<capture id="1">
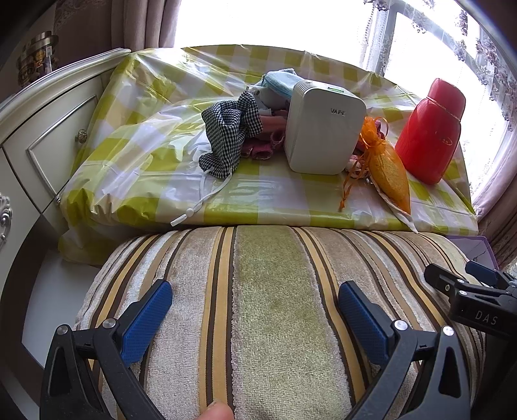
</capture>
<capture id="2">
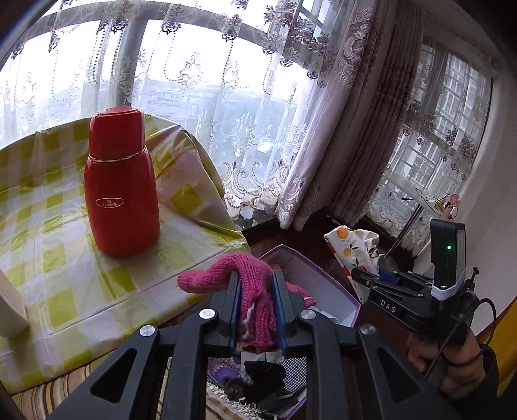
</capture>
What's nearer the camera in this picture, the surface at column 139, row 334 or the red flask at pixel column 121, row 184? The surface at column 139, row 334.
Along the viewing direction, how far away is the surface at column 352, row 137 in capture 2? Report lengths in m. 1.281 m.
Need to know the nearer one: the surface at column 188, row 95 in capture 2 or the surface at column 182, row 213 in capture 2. The surface at column 182, row 213 in capture 2.
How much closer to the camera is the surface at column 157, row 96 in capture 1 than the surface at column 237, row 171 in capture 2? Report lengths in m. 0.672 m.
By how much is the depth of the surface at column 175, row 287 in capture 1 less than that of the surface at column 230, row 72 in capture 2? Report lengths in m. 0.519 m.
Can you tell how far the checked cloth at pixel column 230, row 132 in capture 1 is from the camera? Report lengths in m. 0.224 m.
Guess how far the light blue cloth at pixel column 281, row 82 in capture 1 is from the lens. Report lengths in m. 0.239 m.
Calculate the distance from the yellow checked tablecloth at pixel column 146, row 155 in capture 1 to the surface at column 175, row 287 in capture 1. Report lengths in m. 0.233 m.
